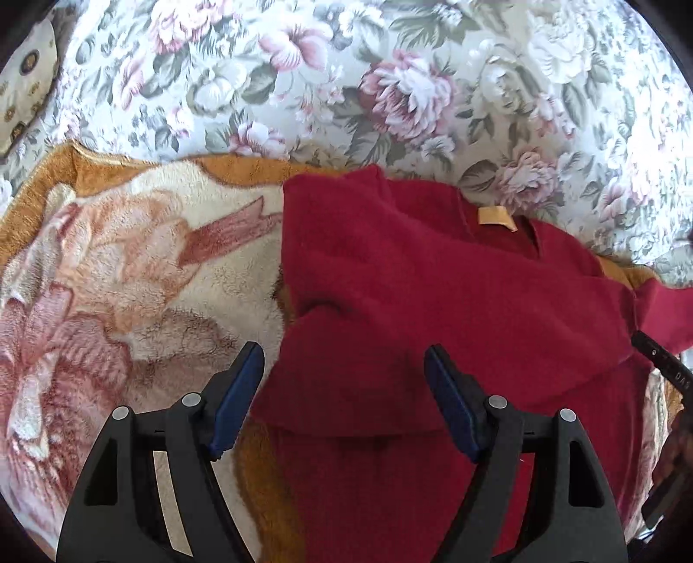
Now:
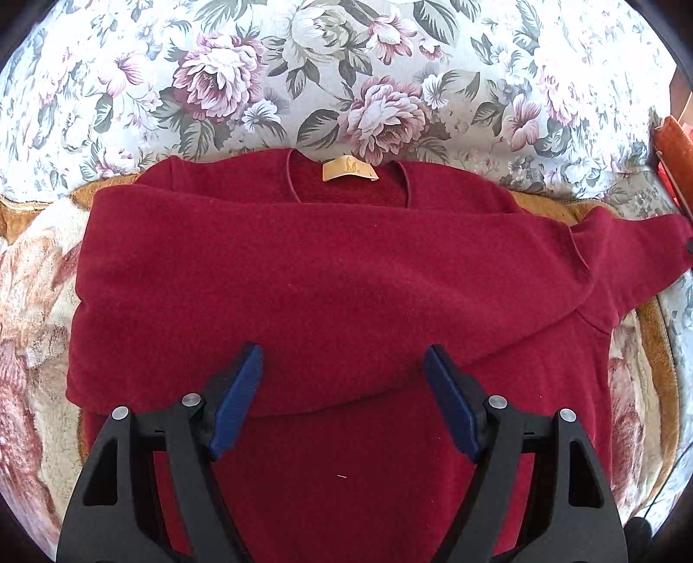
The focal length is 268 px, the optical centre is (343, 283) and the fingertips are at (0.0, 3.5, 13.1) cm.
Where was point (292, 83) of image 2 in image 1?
[472, 130]
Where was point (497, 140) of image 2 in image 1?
[592, 212]
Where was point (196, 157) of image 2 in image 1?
[363, 166]
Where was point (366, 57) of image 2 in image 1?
[528, 126]
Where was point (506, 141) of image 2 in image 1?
[598, 214]
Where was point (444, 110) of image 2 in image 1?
[566, 183]
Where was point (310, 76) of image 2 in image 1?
[487, 128]
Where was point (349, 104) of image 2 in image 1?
[508, 162]
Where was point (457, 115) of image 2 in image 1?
[573, 189]
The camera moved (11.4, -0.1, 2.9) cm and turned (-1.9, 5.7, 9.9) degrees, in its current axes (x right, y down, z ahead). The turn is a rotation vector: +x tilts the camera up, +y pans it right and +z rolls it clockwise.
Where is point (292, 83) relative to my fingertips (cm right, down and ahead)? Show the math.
Match in image 1: (472, 130)
Lens distortion: too large to triangulate
Depth by eye ≈ 17.0 cm
Right of the camera ≈ -4.2 cm
Down from the camera ≈ -16.3 cm
Offset = (right, down, depth) − fingertips = (-4.2, -16.3, 17.0) − (0.0, 3.5, 13.1) = (-4.2, -19.8, 3.9) cm
Between the fingers? no
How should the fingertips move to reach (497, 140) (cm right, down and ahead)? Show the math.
Match in image 1: (592, 212)
Lens distortion: too large to triangulate
Depth by eye ≈ 21.5 cm
Right of the camera ≈ 16.1 cm
Down from the camera ≈ -15.0 cm
Offset = (right, down, depth) − fingertips = (16.1, -15.0, 21.5) − (0.0, 3.5, 13.1) = (16.1, -18.5, 8.4) cm
Between the fingers? no
